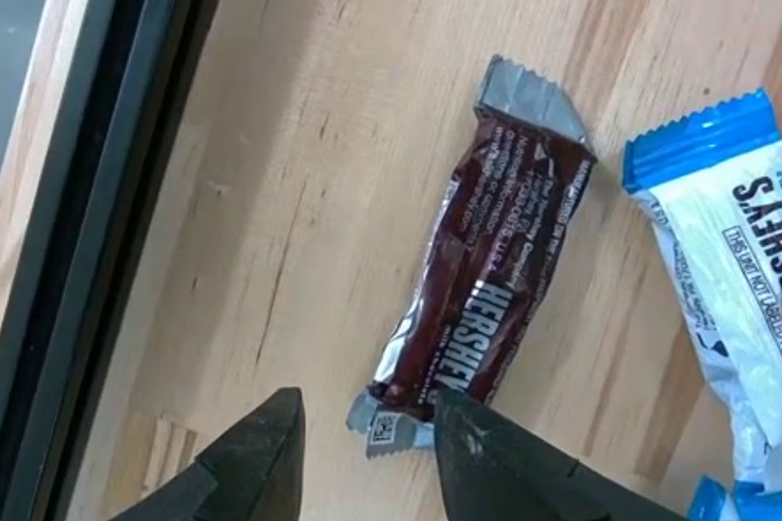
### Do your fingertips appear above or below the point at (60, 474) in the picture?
above

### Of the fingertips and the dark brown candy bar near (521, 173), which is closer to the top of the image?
the dark brown candy bar near (521, 173)

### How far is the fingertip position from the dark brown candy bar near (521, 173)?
60 millimeters

